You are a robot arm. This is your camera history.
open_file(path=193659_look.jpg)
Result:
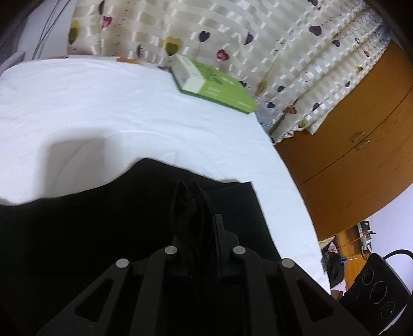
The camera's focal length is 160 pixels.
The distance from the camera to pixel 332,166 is 69.8 cm.
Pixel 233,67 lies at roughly 50.1 cm from the camera.
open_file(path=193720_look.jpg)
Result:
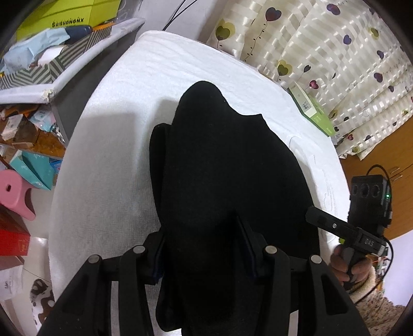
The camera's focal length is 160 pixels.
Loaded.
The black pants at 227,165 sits 10.8 cm from the camera.
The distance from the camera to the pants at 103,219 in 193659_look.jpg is 10.9 cm.
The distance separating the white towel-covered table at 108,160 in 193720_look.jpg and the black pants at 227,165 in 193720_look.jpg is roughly 9.7 cm.
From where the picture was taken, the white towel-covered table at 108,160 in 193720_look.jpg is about 11.5 cm away.
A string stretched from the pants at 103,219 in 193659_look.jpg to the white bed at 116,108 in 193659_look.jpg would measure 15.6 cm.
